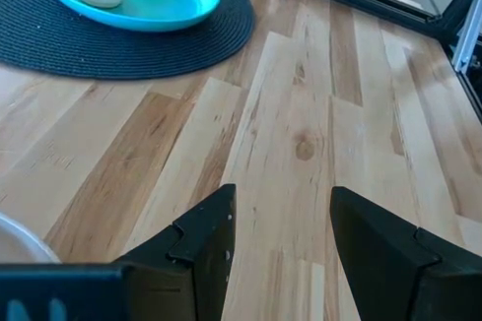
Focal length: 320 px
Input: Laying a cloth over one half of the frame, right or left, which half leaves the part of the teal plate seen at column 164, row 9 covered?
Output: left
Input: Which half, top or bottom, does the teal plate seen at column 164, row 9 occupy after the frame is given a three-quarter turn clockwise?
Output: bottom
